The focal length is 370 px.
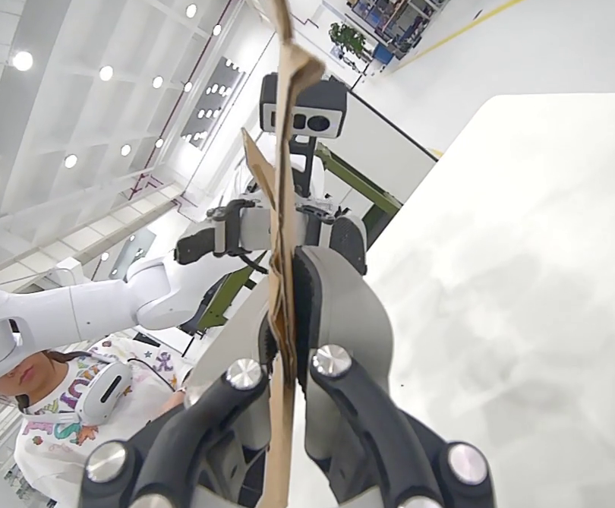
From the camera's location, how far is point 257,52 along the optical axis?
660.0 centimetres

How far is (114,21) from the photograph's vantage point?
4.83 m

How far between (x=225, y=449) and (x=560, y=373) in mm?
243

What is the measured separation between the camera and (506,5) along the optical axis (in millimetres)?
2620

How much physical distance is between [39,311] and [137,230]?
6367mm

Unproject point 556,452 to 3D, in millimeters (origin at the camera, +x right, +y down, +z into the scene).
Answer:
(149, 118, 202)

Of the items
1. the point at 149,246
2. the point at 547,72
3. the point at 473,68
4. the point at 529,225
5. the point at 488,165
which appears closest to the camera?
the point at 529,225

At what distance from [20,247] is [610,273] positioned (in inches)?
270.21

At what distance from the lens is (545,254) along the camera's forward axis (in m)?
0.30

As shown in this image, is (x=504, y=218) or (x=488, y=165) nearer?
(x=504, y=218)

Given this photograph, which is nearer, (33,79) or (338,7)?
(33,79)

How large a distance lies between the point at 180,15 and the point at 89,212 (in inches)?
142.42

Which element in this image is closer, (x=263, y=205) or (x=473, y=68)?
(x=263, y=205)

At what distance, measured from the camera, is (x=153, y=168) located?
6.99 metres

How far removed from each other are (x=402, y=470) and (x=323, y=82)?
10.86 inches

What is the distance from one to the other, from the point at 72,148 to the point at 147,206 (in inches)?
61.69

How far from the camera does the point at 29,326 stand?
0.51 metres

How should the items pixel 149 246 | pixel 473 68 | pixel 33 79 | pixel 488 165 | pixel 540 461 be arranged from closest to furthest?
pixel 540 461 < pixel 488 165 < pixel 473 68 < pixel 33 79 < pixel 149 246

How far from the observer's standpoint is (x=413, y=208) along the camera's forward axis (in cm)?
61.3

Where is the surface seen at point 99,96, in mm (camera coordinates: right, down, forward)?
(-3112, -2358, 5375)

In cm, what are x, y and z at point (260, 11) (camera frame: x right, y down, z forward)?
(-83.2, -420.8, 628.3)

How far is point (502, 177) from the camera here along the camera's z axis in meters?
0.42

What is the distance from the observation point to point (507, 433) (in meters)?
0.24
